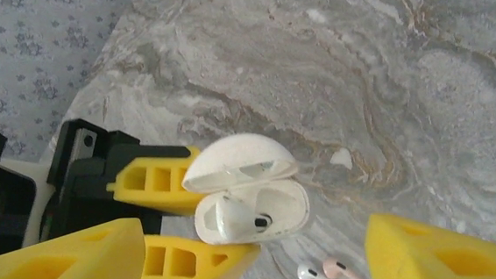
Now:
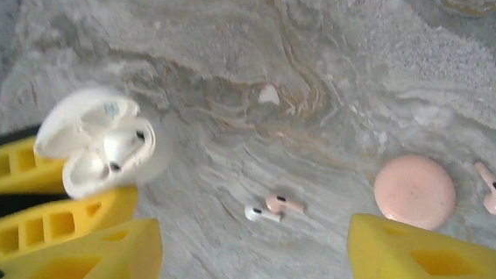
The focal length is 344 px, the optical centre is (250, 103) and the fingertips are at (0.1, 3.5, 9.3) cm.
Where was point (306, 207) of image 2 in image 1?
out of view
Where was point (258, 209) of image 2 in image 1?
[313, 270]
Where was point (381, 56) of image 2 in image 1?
[468, 144]
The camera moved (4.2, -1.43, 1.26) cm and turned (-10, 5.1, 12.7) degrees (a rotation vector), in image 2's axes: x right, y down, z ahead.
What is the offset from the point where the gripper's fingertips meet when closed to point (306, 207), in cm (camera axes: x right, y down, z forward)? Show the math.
In image 1: out of view, so can't triangulate
Estimated depth ≈ 27.7 cm
Right of the camera = (x - centre x) × depth / focal length = (306 - 250) × 27.7 / 344 = 4.5 cm
Down from the camera = (y - centre y) × depth / focal length = (207 - 103) × 27.7 / 344 = 8.4 cm
From the fingertips = (right, down, depth) - fingertips = (4.5, 8.4, 27.7) - (0.1, 3.5, 9.3) = (4.4, 4.9, 18.4) cm
Is that point where the fingertips would close? no
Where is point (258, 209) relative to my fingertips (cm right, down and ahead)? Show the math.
In image 1: (313, 270)
Lens distortion: small
Corrected for the turn = (313, 270) rotated by (10, -5.1, -12.7) degrees = (305, 187)
Parallax in x = 305 - 258 = 47 px
Pixels from centre = 305 - 250 = 55 px
Depth = (focal length × move right - pixels from centre × move ahead) / parallax = (344 × 4.2 - 55 × 1.26) / 47 = (1444.8 - 69.3) / 47 = 1375.5 / 47 = 29.3 cm
Right of the camera = (x - centre x) × depth / focal length = (258 - 250) × 29.3 / 344 = 0.7 cm
Down from the camera = (y - centre y) × depth / focal length = (209 - 103) × 29.3 / 344 = 9.0 cm
From the fingertips = (right, down, depth) - fingertips = (0.7, 9.0, 29.3) - (0.1, 3.5, 9.3) = (0.6, 5.5, 20.0) cm
Is that point where the fingertips would close? no
